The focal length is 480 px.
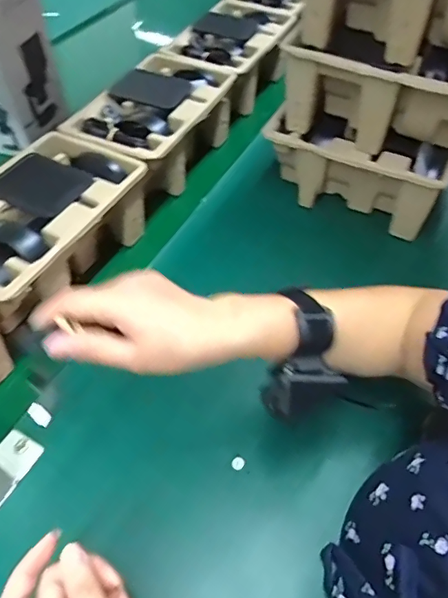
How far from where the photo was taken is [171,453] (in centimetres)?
46.5

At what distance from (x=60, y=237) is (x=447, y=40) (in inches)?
17.40

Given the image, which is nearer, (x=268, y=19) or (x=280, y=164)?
(x=280, y=164)

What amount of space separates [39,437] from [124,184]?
0.893ft

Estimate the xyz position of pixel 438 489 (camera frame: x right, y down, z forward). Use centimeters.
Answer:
(11.6, 10.2, 26.8)

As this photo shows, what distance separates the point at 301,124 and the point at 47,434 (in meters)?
0.429

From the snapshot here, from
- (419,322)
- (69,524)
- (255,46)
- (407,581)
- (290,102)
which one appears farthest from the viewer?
(255,46)

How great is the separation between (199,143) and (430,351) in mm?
513

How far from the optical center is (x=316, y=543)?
1.398ft

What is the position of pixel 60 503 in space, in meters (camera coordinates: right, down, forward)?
(-0.142, 0.176, 0.451)

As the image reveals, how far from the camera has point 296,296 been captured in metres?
0.381

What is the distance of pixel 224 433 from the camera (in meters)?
0.464

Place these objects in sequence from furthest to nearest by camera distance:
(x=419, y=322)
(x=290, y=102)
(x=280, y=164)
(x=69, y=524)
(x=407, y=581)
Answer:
(x=280, y=164)
(x=290, y=102)
(x=69, y=524)
(x=419, y=322)
(x=407, y=581)

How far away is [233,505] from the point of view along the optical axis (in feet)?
1.469

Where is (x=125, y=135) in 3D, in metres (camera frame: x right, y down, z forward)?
(-0.122, -0.205, 0.590)

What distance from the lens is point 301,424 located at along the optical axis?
0.450 m

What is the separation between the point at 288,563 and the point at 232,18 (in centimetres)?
81.4

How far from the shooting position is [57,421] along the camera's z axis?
47.2cm

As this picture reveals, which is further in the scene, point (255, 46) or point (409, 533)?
point (255, 46)

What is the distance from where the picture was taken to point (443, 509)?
0.843 ft

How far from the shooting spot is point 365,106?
506 millimetres

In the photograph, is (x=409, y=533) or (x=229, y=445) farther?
(x=229, y=445)

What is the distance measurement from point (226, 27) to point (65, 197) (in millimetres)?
503
